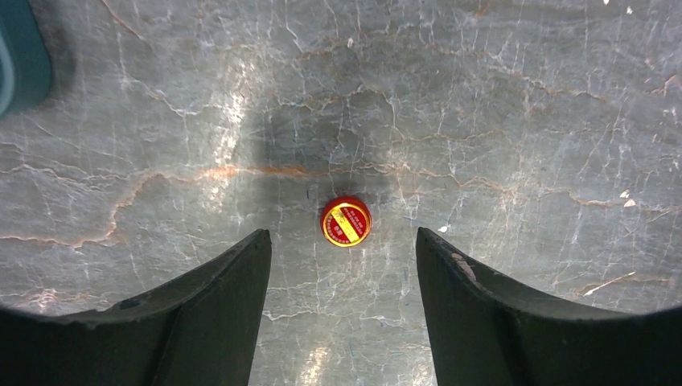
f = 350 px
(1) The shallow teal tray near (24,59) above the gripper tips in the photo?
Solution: yes
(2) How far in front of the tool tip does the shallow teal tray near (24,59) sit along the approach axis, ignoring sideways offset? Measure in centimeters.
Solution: approx. 3.9 cm
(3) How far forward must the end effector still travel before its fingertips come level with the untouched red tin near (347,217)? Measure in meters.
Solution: approx. 0.020 m
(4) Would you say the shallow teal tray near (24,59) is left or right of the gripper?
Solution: left
